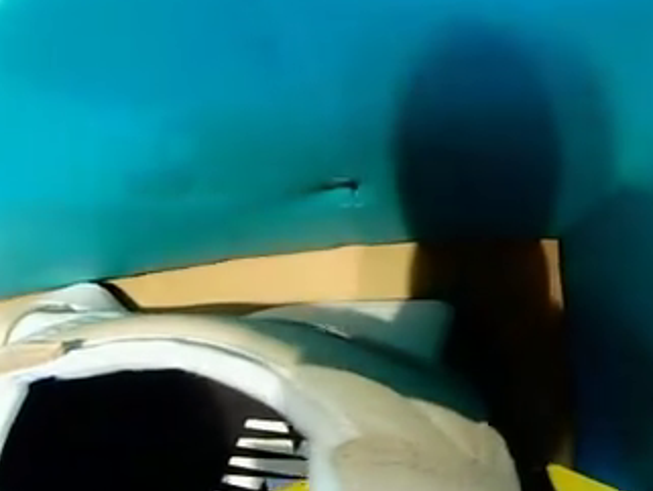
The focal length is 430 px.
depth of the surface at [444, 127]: 0.077 meters.
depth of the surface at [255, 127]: 0.078 meters.
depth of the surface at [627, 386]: 0.085 meters.
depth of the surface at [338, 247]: 0.158 meters.
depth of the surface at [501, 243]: 0.144 meters.
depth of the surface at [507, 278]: 0.142 meters.
